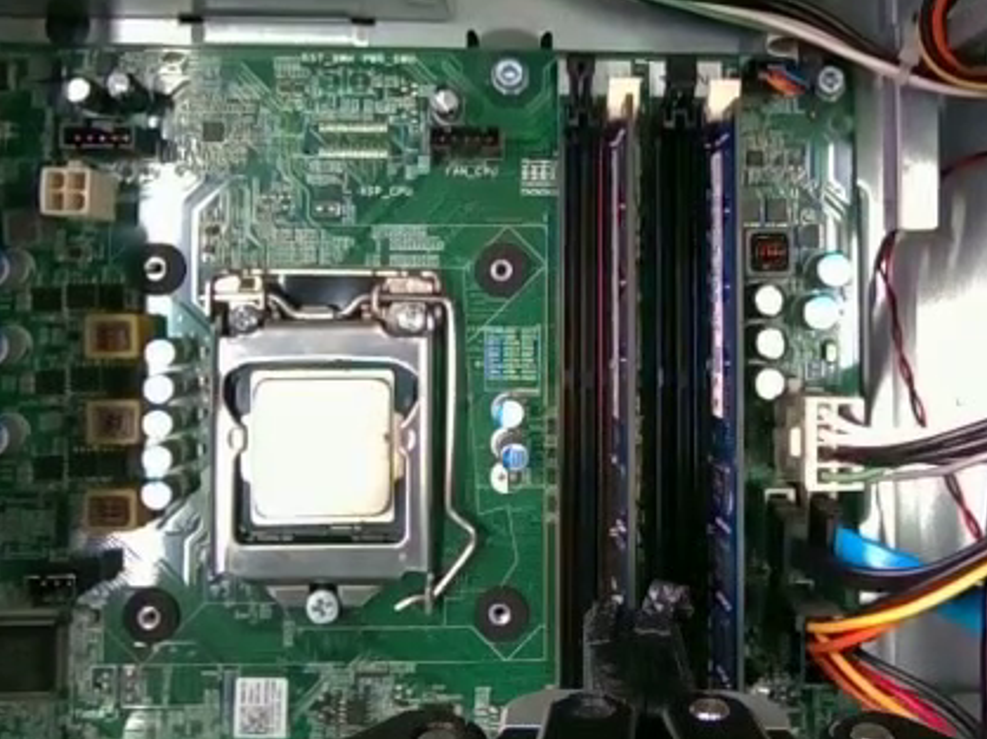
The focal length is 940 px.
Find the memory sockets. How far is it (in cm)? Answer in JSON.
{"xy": [650, 338], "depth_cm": 20.2}
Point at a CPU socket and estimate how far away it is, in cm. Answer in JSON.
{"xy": [324, 449], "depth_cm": 19.7}
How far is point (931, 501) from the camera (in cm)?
21.8
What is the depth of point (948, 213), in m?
0.228
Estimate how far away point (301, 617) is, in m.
0.201
